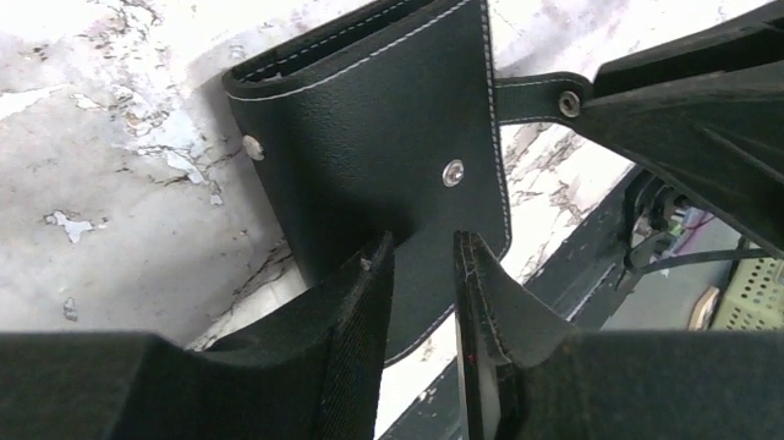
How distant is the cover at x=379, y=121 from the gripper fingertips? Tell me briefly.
Around 3.8 centimeters to the cover.
